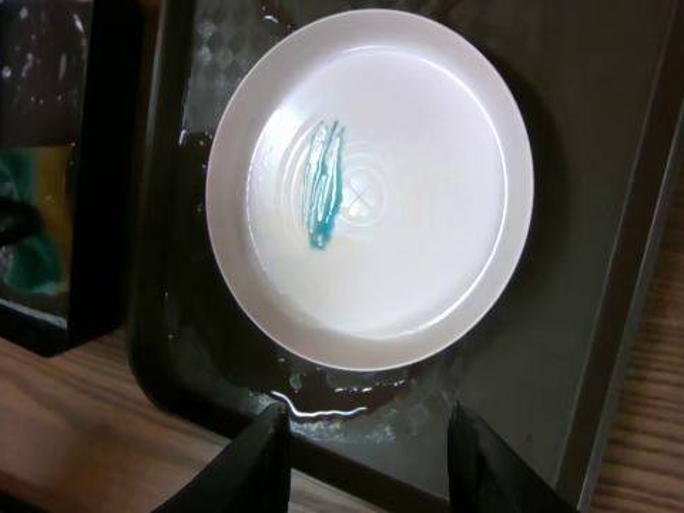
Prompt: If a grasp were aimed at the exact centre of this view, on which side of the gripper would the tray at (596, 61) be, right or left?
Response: right

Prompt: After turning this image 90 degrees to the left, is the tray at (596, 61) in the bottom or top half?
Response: top

